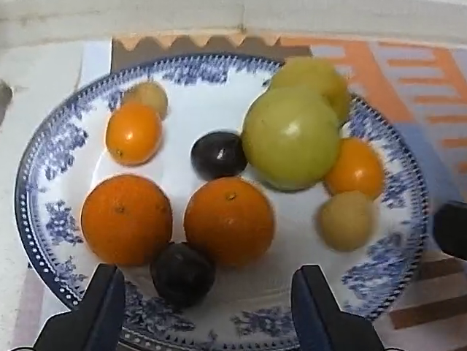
- In a largest-first ranking, would it be wrong to place the large green fruit at (292,125) ahead of the dark round fruit at (182,270)?
A: yes
B: no
- B: no
- With a gradient filter shading the lower part of the frame, which of the large green fruit at (292,125) or the dark round fruit at (182,270) receives heavier shading?
A: the large green fruit
B: the dark round fruit
- B: the dark round fruit
- Cutting a strip off one side of this photo to lose the dark round fruit at (182,270) but keep the large green fruit at (292,125), which side should I cut, right or left?
A: right
B: left
- B: left
- Does a push to the right in the image carry the large green fruit at (292,125) toward or away from the dark round fruit at (182,270)?
A: away from
B: toward
- A: away from
- Would a photo of the dark round fruit at (182,270) taken from the same distance as one of the large green fruit at (292,125) show it larger?
A: no
B: yes
- A: no
